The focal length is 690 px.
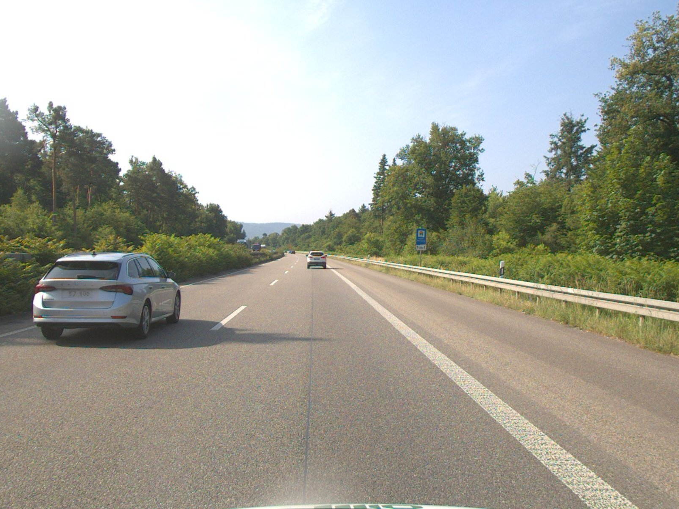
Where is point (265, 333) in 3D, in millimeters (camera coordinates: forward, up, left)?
(12846, -1403, 1396)

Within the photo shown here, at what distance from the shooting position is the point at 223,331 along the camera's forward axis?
42.7 feet

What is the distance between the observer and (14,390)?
742cm

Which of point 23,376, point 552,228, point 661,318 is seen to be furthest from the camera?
point 552,228

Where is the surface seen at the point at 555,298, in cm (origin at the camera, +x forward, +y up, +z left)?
(1720, -106, -540)

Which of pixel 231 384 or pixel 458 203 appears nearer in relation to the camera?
pixel 231 384

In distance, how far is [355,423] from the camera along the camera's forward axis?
6.20 metres

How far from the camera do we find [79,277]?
31.0ft

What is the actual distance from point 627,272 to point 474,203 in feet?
190

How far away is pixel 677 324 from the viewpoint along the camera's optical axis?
12.6 metres

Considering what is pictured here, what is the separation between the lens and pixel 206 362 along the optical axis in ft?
30.6

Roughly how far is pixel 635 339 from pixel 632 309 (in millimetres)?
613

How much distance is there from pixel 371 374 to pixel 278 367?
1.29 meters

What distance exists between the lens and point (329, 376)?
332 inches

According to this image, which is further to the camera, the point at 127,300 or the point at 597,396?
the point at 127,300

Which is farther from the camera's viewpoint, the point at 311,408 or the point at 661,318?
the point at 661,318

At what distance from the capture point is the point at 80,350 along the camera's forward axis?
10284 millimetres

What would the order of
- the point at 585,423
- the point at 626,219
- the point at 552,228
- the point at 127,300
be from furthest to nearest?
the point at 552,228
the point at 626,219
the point at 127,300
the point at 585,423

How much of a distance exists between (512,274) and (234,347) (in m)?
15.0

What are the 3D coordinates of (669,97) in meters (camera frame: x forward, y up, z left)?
(45.92, 9.99, -21.98)

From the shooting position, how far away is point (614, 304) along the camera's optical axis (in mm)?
14017

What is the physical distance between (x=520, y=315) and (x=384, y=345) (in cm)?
677

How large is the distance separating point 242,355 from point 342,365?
1.78 m
